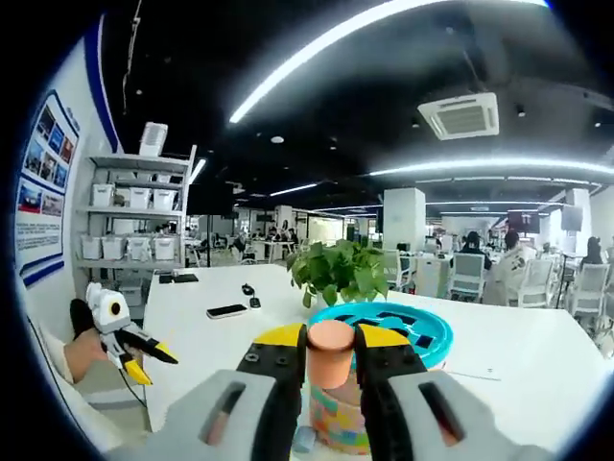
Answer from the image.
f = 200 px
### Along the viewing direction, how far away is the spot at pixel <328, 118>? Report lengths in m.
2.528

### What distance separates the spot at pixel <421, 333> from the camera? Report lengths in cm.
22.4

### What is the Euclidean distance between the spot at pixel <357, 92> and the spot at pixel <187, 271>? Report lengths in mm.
2511

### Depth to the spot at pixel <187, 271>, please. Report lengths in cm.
131.6

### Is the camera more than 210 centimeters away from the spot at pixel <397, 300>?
no

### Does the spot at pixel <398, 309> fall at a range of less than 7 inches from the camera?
no

